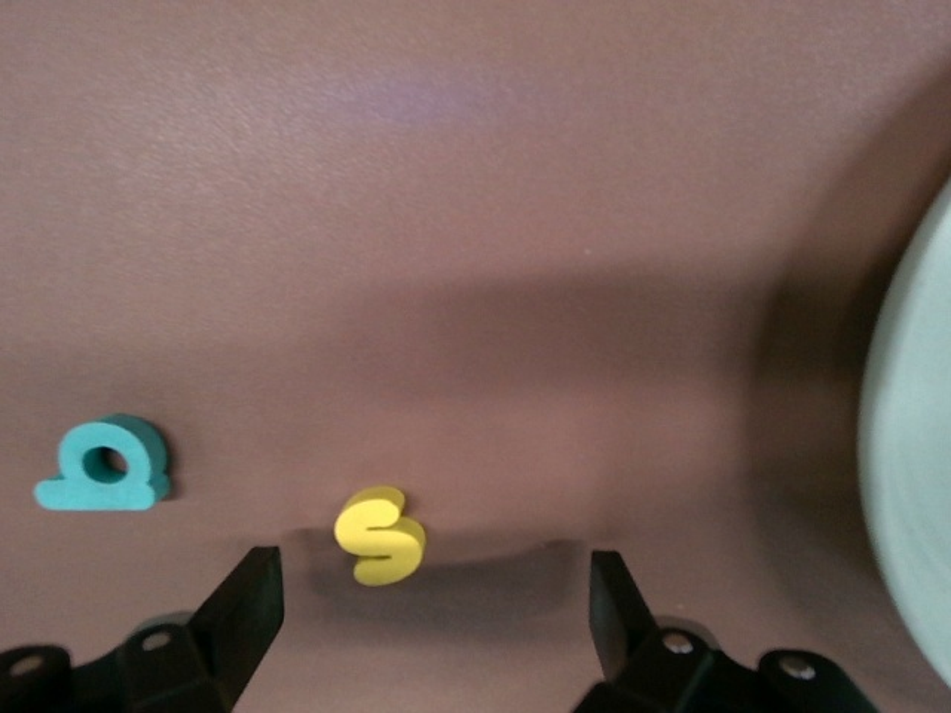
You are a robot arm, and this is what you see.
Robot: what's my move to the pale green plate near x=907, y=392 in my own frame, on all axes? right: 4.3 inches, then up: 2.2 inches, then back: 1.0 inches
